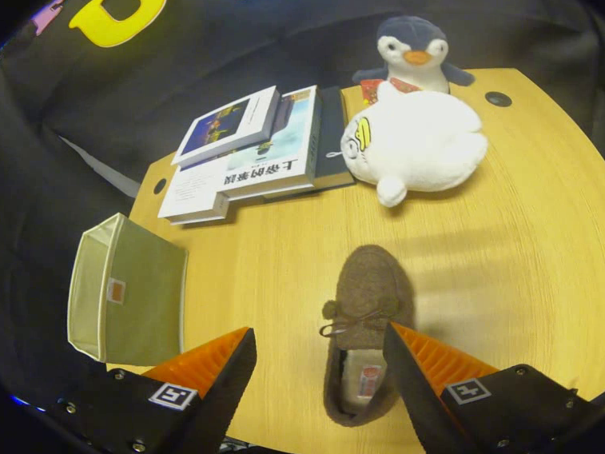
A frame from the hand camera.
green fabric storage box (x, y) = (128, 290)
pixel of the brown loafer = (362, 306)
